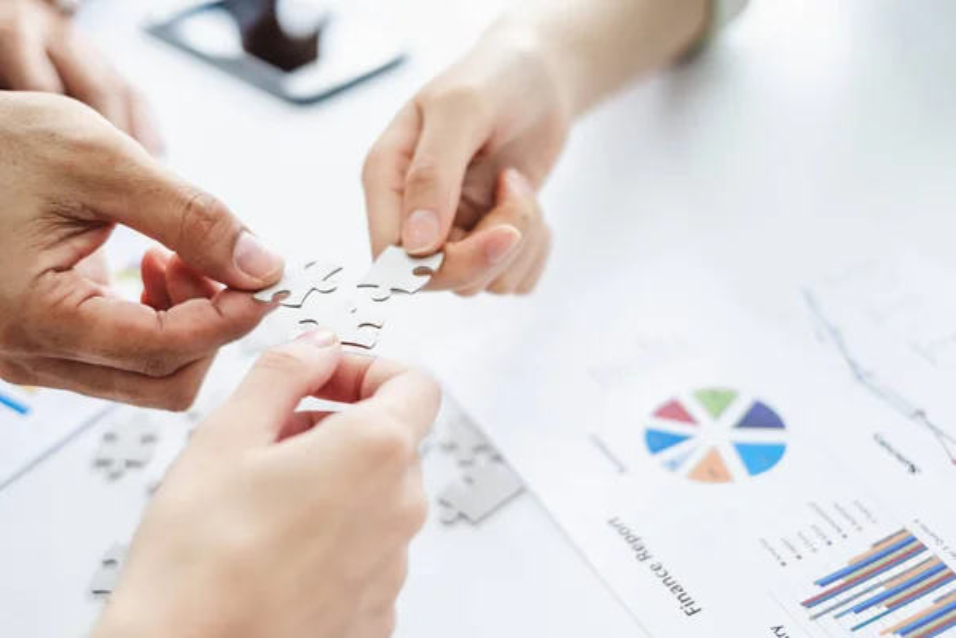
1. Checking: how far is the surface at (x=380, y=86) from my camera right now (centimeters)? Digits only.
68.1
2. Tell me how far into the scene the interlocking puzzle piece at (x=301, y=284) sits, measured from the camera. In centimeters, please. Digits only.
47.4
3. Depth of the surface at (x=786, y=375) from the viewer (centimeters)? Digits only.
51.0
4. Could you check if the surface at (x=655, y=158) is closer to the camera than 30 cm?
no
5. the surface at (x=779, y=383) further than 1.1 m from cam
no
